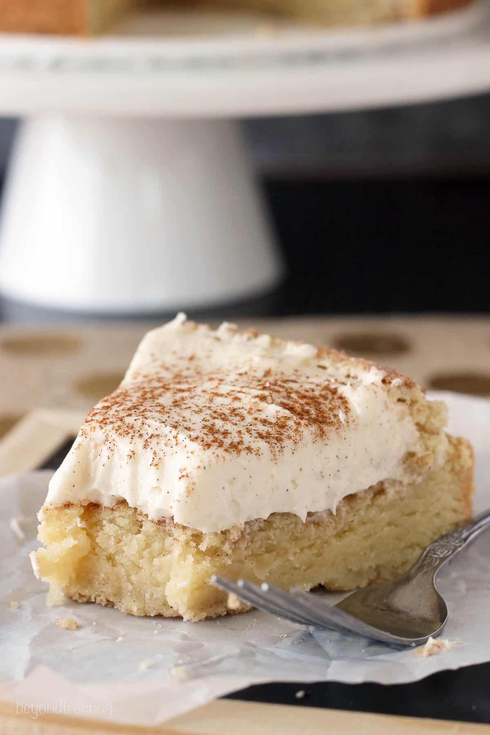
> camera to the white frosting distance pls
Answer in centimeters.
36.6 centimeters.
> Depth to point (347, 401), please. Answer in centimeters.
38.3 centimeters.
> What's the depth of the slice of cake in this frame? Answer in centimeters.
36.0 centimeters.
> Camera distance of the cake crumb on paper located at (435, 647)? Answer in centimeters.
34.7 centimeters.
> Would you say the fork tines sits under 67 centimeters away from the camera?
Yep.
